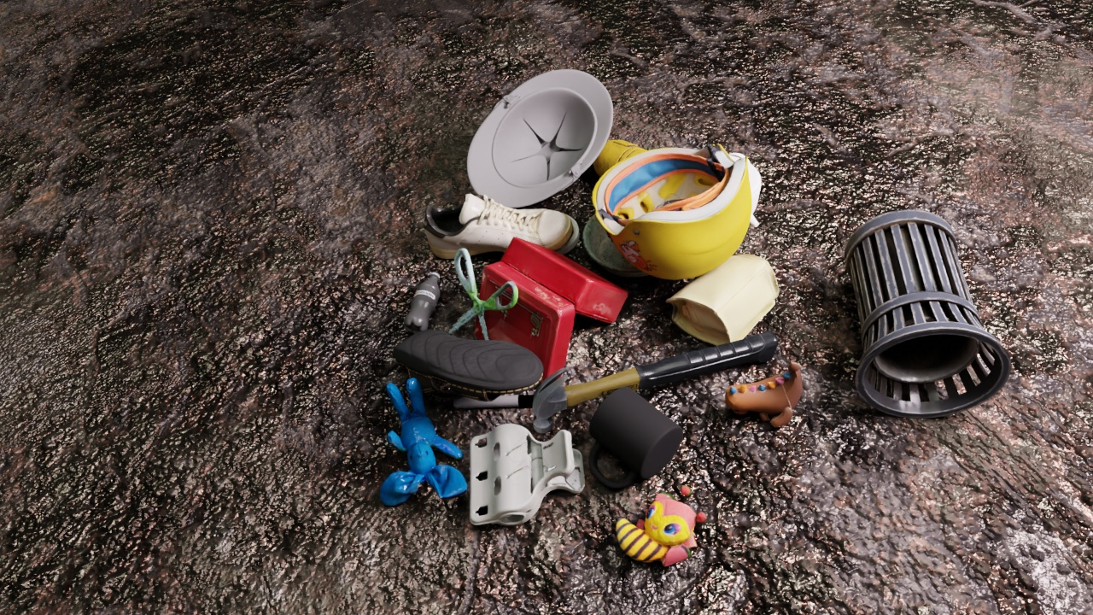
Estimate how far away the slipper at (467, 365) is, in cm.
104.9
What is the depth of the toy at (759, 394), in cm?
97.3
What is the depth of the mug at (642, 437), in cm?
96.6
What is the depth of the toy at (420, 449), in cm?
100.2
